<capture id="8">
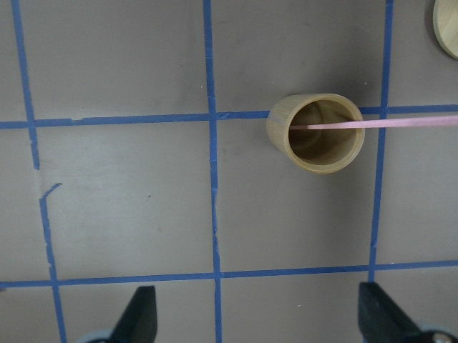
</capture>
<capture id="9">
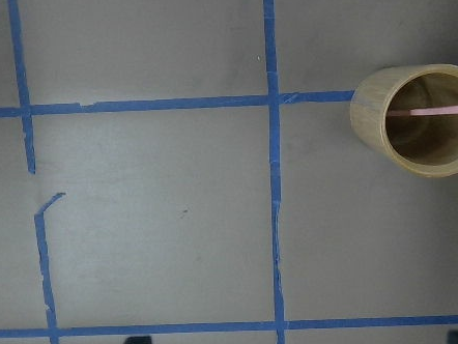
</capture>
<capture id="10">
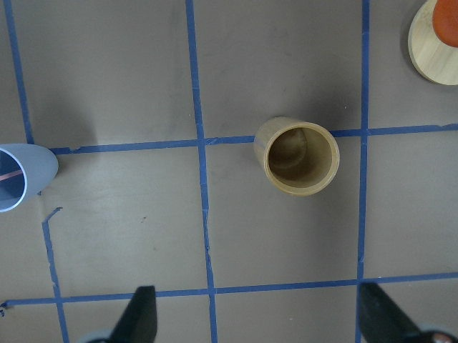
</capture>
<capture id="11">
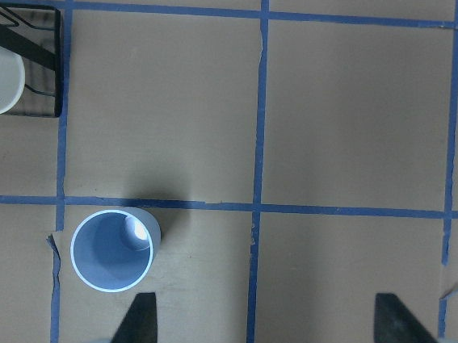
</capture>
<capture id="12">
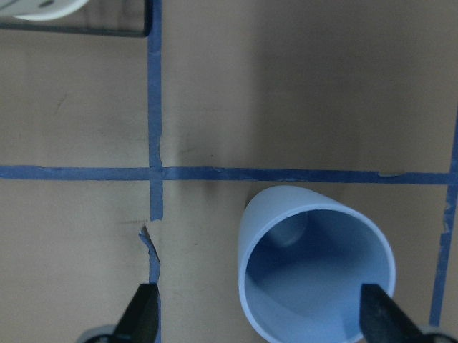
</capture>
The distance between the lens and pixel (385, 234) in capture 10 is 0.518m.
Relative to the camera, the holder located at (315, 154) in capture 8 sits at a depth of 0.418m.
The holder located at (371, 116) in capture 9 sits 0.368m from the camera.
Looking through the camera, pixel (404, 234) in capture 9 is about 0.484m away.
